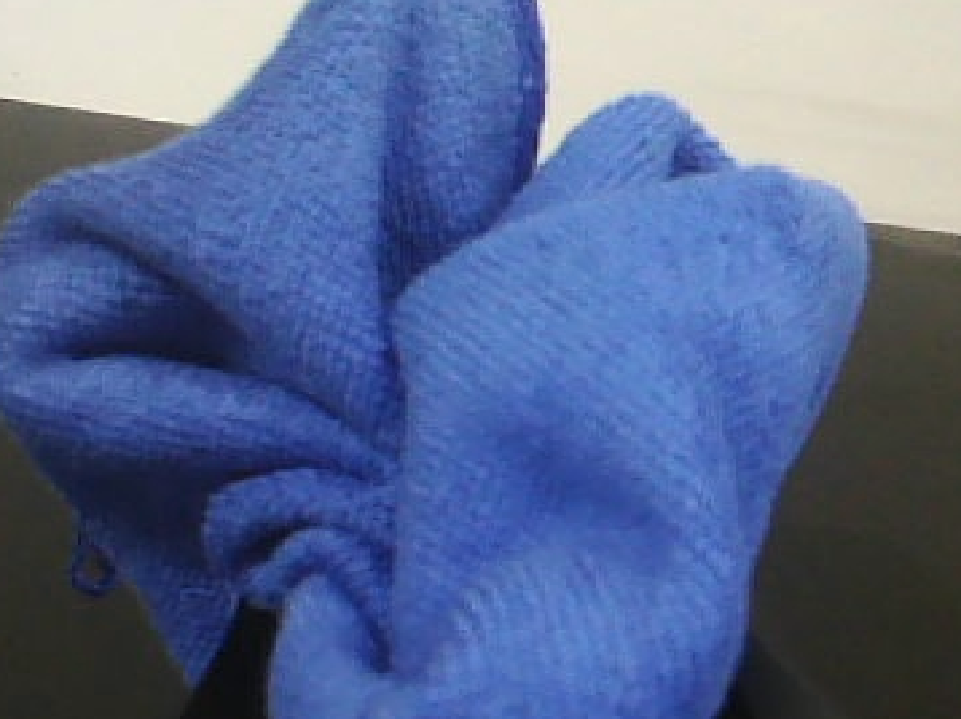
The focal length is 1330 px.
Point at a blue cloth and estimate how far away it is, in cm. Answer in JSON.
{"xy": [406, 387], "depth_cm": 9.9}
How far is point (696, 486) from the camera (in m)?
0.090
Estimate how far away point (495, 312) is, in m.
0.096
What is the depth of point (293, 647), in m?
0.090
